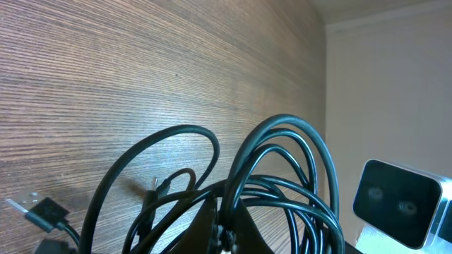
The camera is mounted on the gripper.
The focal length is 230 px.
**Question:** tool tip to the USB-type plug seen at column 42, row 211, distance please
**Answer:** 15.0 cm

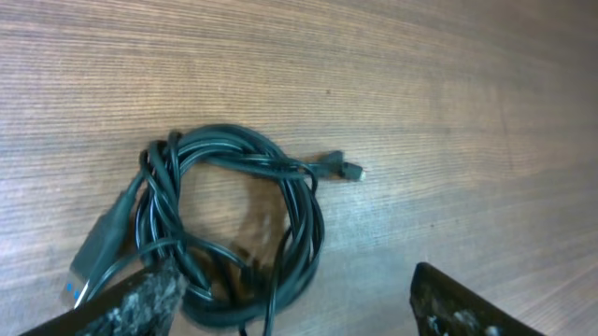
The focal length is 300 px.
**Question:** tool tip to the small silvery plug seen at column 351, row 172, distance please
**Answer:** 10.5 cm

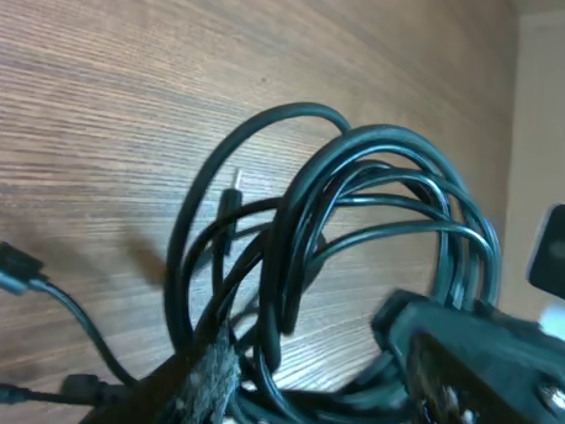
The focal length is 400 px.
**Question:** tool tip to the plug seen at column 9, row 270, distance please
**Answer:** 16.1 cm

